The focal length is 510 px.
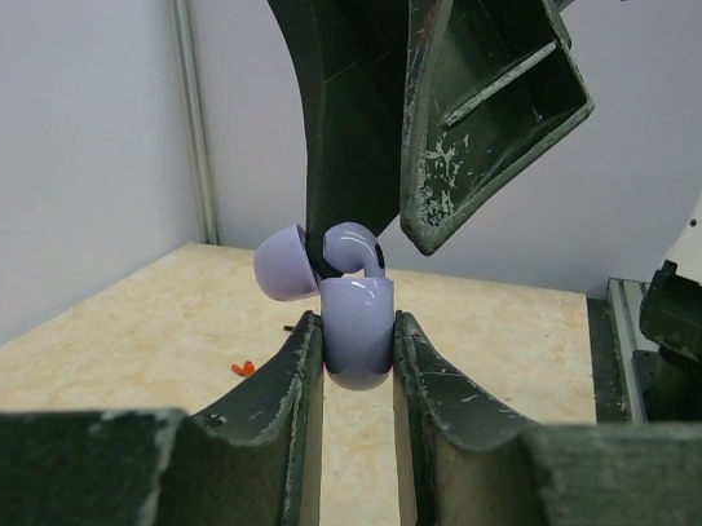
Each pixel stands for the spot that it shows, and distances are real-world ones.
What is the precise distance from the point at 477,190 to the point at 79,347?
64.2cm

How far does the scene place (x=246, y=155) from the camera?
3.030 ft

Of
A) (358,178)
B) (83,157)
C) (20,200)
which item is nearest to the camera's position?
(358,178)

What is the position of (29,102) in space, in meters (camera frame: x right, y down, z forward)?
(-0.412, -0.205, 0.644)

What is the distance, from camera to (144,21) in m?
0.795

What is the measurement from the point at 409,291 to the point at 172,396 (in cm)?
36.5

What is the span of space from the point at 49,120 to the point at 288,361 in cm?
71.5

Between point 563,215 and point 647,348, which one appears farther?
point 563,215

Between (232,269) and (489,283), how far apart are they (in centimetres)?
42.0

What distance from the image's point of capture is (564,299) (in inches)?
28.47

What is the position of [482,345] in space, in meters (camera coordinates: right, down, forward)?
(0.163, 0.102, 0.621)

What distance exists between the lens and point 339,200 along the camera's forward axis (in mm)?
164

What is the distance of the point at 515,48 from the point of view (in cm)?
15.6

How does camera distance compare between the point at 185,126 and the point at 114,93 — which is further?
the point at 185,126

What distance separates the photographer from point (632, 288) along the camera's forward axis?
743 millimetres

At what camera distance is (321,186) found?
0.527 ft

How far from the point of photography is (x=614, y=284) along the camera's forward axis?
29.84 inches

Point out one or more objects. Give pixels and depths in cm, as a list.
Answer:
- lilac charging case (358, 336): 13.8 cm
